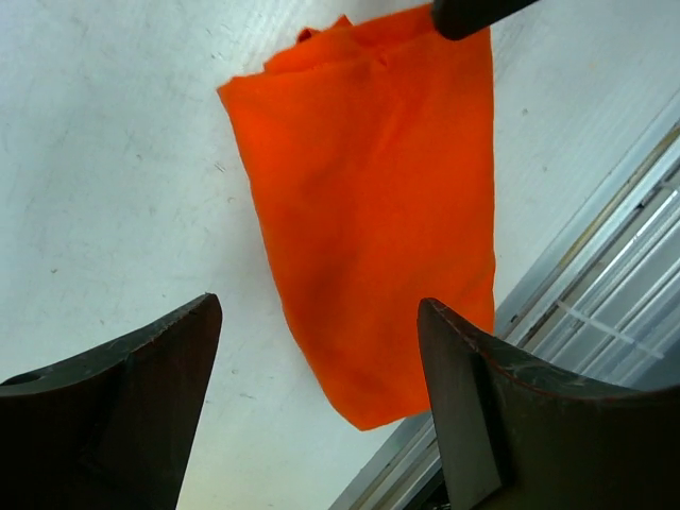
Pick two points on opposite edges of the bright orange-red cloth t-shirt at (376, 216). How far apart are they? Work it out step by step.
Real size: about 11.7 cm
Opposite edges: (266, 249), (492, 182)
Apparent size = sqrt((492 - 266)^2 + (249 - 182)^2) = 236 px
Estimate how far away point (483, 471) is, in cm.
8.3
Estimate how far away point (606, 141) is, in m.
0.244
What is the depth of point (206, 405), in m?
0.306
